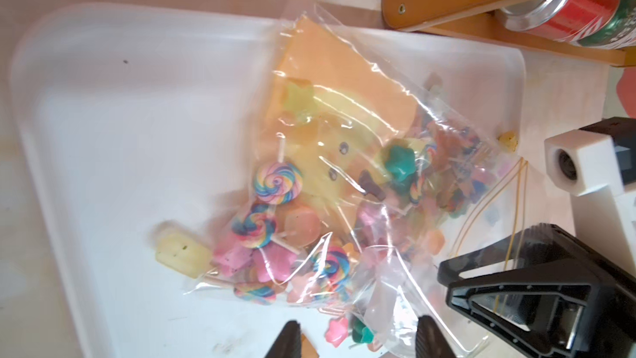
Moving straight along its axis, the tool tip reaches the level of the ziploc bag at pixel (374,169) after 11.5 centimetres.
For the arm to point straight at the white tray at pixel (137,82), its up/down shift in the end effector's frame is 6.0 centimetres up.
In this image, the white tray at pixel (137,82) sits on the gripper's left.
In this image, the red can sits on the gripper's right.
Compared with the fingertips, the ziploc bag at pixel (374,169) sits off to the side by 1.5 centimetres right.
